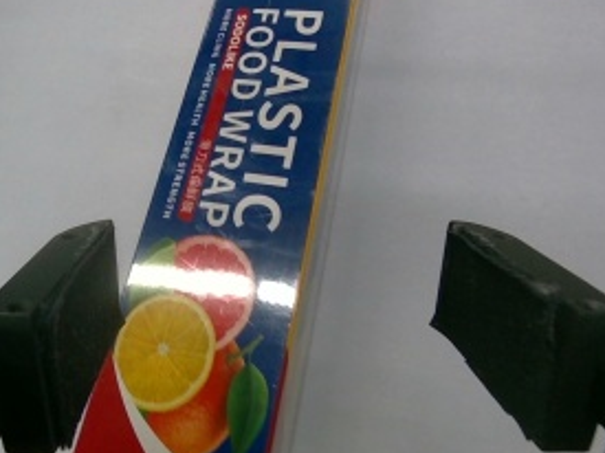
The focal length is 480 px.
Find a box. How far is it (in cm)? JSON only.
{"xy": [185, 414], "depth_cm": 12.3}
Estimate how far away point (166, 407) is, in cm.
12.5
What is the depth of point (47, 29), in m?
0.264
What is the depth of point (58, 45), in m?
0.257
